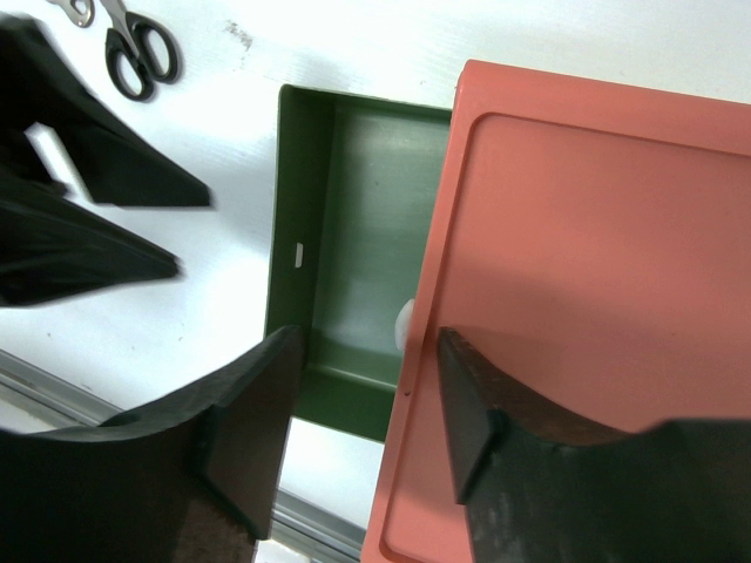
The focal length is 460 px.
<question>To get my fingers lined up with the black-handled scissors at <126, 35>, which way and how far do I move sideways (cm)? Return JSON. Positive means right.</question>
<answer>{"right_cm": -21}</answer>
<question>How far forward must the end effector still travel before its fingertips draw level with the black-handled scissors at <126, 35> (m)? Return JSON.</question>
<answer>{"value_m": 0.31}</answer>
